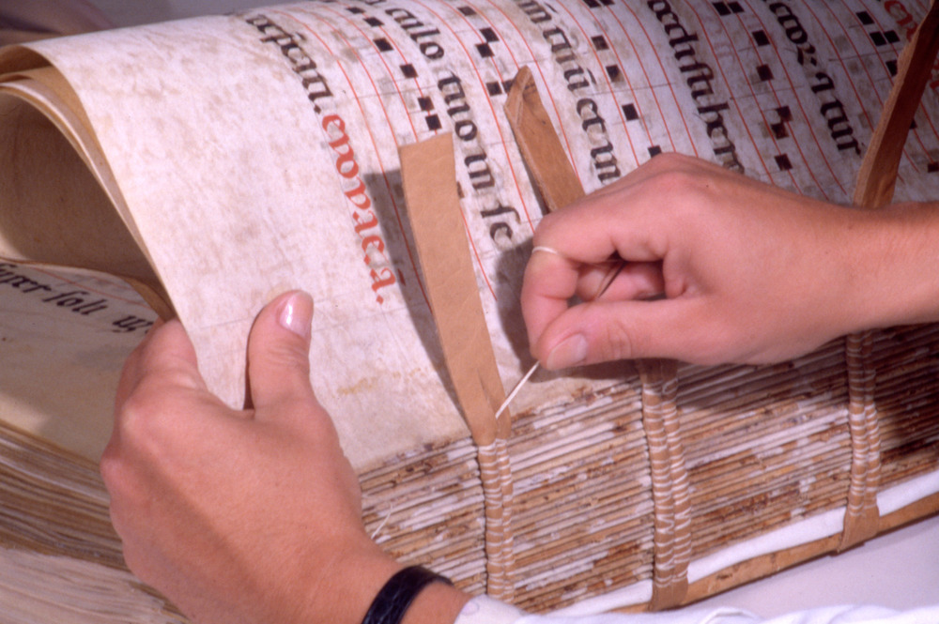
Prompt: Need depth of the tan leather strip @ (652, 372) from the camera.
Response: 48.7 centimeters.

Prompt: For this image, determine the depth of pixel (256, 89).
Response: 45.9 centimeters.

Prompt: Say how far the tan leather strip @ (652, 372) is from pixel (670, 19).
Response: 16.1 centimeters.

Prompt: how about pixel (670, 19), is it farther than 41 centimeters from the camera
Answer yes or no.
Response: Yes.

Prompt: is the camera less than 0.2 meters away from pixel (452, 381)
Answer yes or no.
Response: No.

